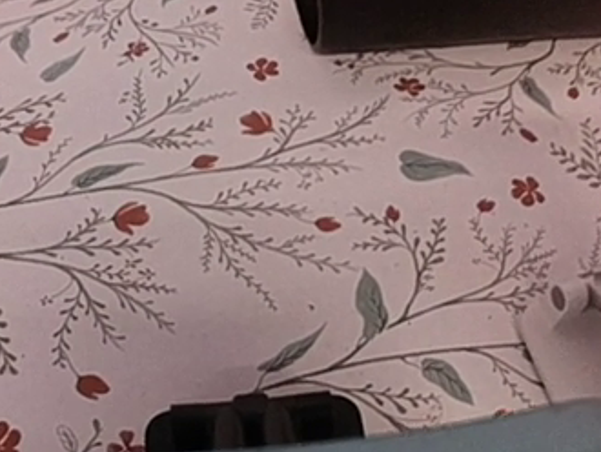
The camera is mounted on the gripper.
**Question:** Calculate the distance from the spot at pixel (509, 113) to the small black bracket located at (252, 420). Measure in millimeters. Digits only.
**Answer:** 203

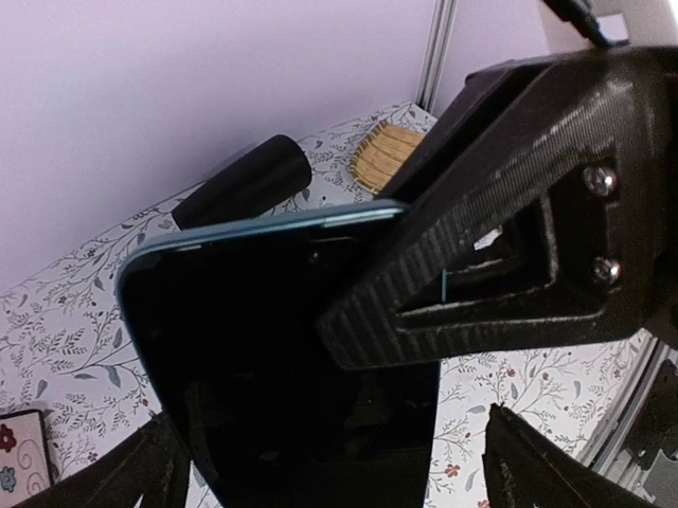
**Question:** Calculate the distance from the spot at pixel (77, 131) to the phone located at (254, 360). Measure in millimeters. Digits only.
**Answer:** 493

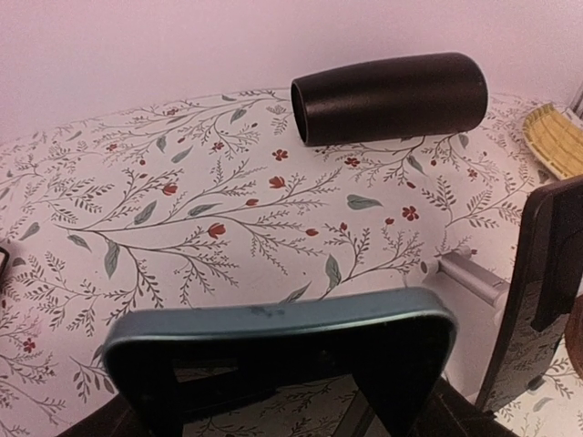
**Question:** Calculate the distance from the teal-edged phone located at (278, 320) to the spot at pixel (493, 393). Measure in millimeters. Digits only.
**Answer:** 163

